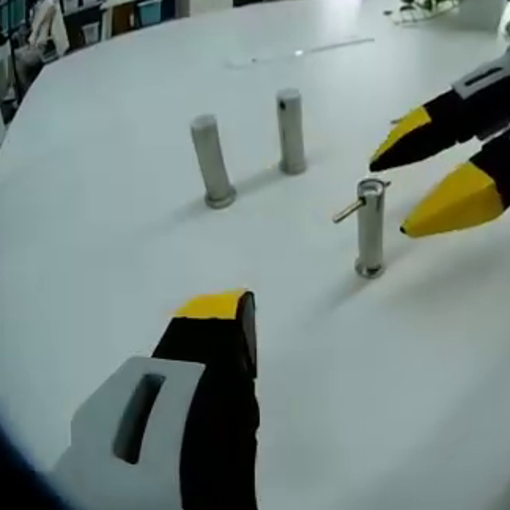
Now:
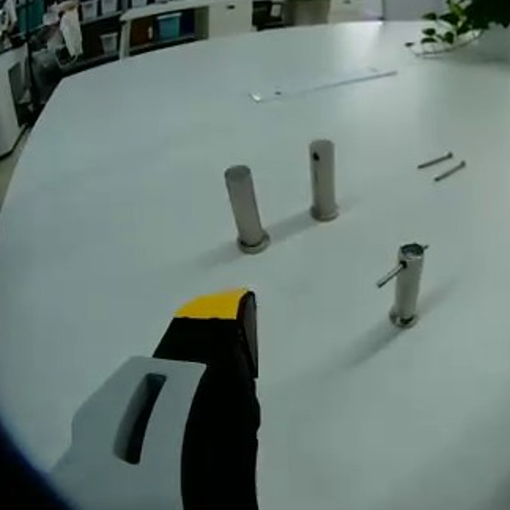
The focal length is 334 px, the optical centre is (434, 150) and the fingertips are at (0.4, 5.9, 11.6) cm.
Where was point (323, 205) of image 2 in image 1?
[291, 158]
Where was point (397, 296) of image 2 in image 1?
[361, 246]
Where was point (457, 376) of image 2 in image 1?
[428, 330]
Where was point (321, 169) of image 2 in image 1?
[289, 119]
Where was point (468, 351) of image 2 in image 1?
[440, 302]
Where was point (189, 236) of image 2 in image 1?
[159, 197]
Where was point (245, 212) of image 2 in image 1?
[212, 169]
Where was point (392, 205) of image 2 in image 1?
[362, 157]
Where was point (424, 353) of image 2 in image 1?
[394, 304]
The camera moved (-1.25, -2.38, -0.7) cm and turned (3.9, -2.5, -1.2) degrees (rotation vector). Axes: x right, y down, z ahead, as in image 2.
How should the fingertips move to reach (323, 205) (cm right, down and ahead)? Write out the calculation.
Same point in image 1: (291, 158)
Lens distortion: too large to triangulate
Depth ≈ 25.7 cm
Right of the camera ≈ -9.0 cm
Down from the camera ≈ 4.4 cm
From the fingertips = (right, down, depth) - fingertips = (-9.0, 4.4, 25.7) - (0.4, 5.9, 11.6) = (-9.4, -1.5, 14.1) cm
Would closing now pinch that exact spot? no
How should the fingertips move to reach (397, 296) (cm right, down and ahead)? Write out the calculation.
Same point in image 1: (361, 246)
Lens distortion: too large to triangulate
Depth ≈ 17.8 cm
Right of the camera ≈ -2.1 cm
Down from the camera ≈ 8.4 cm
From the fingertips = (right, down, depth) - fingertips = (-2.1, 8.4, 17.8) - (0.4, 5.9, 11.6) = (-2.5, 2.5, 6.2) cm
Would closing now pinch that exact spot? no
